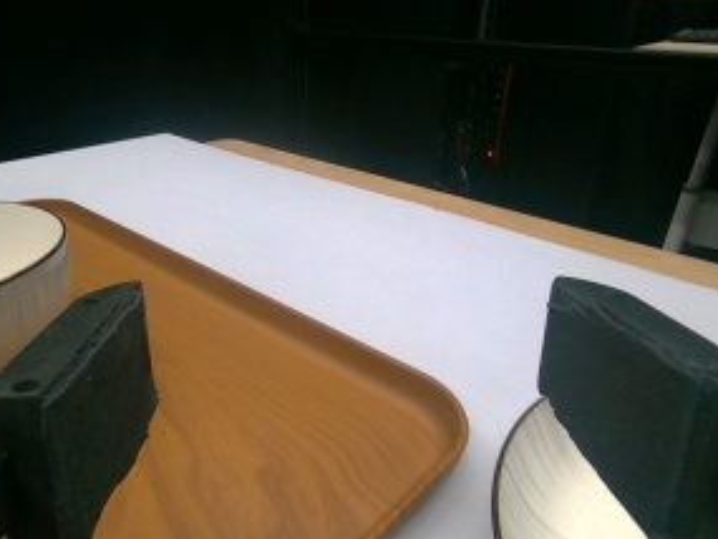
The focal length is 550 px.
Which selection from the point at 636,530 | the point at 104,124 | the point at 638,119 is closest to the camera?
the point at 636,530

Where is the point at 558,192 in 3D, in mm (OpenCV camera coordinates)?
(607, -237, 1773)

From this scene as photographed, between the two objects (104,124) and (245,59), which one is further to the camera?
(245,59)

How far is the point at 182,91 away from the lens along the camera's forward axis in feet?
4.24

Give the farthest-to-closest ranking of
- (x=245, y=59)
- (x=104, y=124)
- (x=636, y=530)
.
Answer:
(x=245, y=59), (x=104, y=124), (x=636, y=530)

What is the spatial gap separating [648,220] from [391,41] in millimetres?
980

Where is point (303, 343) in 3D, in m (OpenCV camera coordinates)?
(-0.028, 0.036, 0.266)

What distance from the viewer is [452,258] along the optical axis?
0.38 meters

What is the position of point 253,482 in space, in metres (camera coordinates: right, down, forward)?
(-0.037, 0.075, 0.188)

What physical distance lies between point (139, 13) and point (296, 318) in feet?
3.72

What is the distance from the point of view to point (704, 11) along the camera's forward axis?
139.2cm

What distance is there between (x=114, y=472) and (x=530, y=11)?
1.76m

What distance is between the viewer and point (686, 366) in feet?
0.23

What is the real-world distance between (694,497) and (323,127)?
5.175 feet

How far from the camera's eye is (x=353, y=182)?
1.912ft

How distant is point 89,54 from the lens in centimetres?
106.7

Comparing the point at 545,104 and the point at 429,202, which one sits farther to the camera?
the point at 545,104

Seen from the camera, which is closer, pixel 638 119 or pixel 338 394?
pixel 338 394

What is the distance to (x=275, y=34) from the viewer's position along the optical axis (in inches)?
57.11

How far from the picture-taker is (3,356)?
0.608ft

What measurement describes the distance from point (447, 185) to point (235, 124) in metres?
0.74

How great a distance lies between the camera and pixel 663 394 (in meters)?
0.07

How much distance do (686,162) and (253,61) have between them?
1.26 meters
